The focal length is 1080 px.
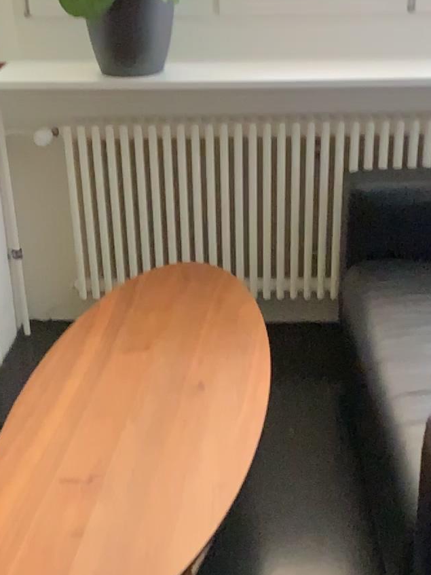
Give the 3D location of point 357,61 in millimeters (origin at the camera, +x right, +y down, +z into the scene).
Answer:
(452, -716, 3560)

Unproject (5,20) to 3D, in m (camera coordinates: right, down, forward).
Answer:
(-0.68, -0.85, 3.60)

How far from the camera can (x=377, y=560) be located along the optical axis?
2.51m

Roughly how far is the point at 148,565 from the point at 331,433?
4.56ft

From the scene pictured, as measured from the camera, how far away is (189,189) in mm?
3617

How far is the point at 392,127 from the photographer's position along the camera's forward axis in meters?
3.53

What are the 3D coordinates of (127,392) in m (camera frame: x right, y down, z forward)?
(-0.20, 0.24, 2.51)

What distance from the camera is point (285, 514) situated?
8.99 ft

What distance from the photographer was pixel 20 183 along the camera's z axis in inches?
143

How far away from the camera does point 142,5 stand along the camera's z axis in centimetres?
337

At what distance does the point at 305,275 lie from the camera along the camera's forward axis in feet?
12.1

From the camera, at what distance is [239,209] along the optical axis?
143 inches

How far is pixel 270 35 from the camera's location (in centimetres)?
359
